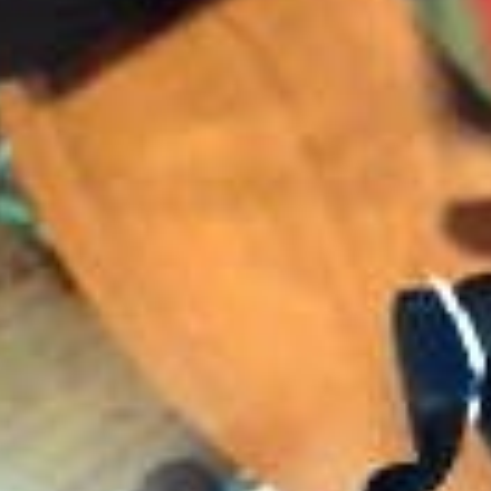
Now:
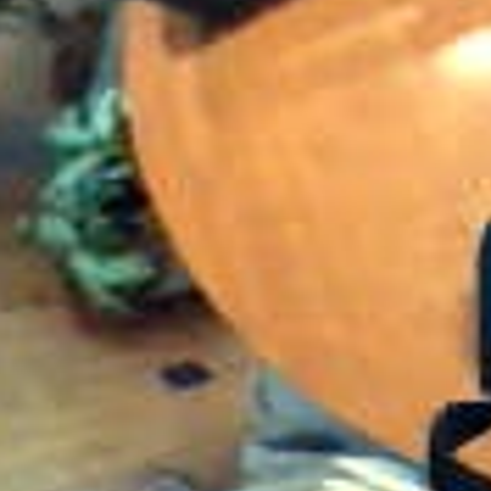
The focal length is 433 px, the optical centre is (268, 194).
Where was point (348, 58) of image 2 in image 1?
[244, 185]
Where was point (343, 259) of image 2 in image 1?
[287, 408]
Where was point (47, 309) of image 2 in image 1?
[28, 279]
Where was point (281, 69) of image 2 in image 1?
[158, 169]
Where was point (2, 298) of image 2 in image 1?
out of view
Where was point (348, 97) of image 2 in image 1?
[256, 242]
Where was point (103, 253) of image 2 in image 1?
hidden
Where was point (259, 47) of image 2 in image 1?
[121, 125]
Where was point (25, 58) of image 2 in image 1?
out of view
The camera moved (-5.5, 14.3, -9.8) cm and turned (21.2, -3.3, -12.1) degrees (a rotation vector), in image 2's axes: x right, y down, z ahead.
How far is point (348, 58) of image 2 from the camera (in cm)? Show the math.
In image 1: (244, 185)
Lens distortion: small
Corrected for the turn = (244, 185) rotated by (-21.2, 3.3, 12.1) degrees = (253, 348)
Shift in y = 348 − 58 = 290 px
Pixels from centre = 348 − 194 = 154 px
Depth = (focal length × move down − pixels from centre × move ahead) / shift = (433 × 14.3 − 154 × (-9.8)) / 290 = (6191.9 − (-1509.2)) / 290 = 7701.1 / 290 = 26.6 cm
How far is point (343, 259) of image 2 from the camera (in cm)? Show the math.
In image 1: (287, 408)
Lens distortion: too large to triangulate
Depth by eye ≈ 25.5 cm
